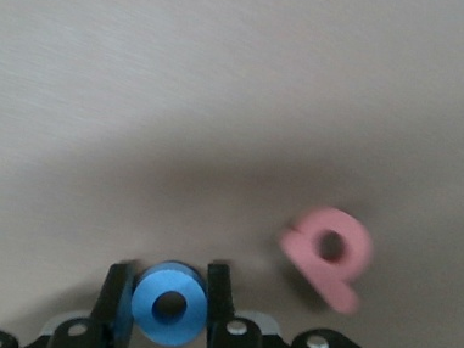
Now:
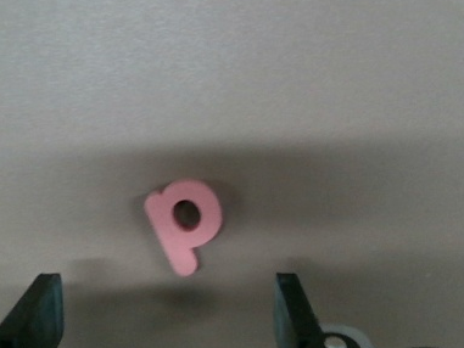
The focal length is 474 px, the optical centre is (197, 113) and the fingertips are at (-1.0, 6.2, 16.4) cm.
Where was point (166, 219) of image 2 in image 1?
[308, 253]
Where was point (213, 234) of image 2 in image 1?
[365, 266]
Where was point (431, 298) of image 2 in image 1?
out of view
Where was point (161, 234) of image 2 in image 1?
[304, 269]
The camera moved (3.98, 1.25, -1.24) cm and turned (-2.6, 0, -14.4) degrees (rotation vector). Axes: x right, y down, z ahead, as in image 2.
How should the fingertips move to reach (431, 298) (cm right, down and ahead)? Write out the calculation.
Same point in image 1: out of view, so can't triangulate
Depth ≈ 18.3 cm
Right of the camera ≈ 9.2 cm
Down from the camera ≈ 7.2 cm
Offset = (right, down, depth) − fingertips = (9.2, 7.2, 18.3) − (-1.0, 6.2, 16.4) = (10.2, 1.0, 1.9) cm
If I closed now, would that point be between the fingertips? no
